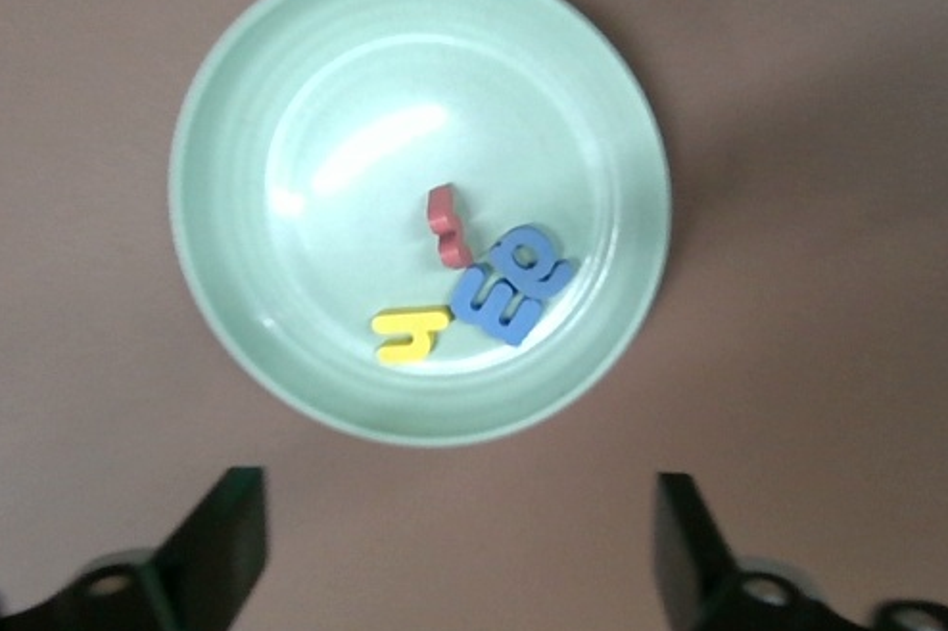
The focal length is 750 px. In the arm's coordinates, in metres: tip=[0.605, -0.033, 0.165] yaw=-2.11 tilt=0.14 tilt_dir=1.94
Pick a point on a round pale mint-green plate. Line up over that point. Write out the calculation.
Round pale mint-green plate: pixel (215, 77)
Where the gripper would land: (517, 308)
Gap right in the image ~ -0.115 m
Gap up in the image ~ 0.099 m
Image right, in the arm's axes = (cos(yaw), sin(yaw)) = (cos(-2.11), sin(-2.11)) = (-0.513, -0.858)
Image up, in the arm's axes = (-sin(yaw), cos(yaw)) = (0.858, -0.513)
Move = gap right * image right + gap up * image up = -0.115 * (-0.513, -0.858) + 0.099 * (0.858, -0.513) = (0.144, 0.048) m
New position = tip + move = (0.605, -0.033) + (0.144, 0.048) = (0.749, 0.015) m
Length of the move = sqrt(0.144**2 + 0.048**2) = 0.152 m
Lined up to begin with (within 0.02 m)? 0.152 >= 0.02, so no
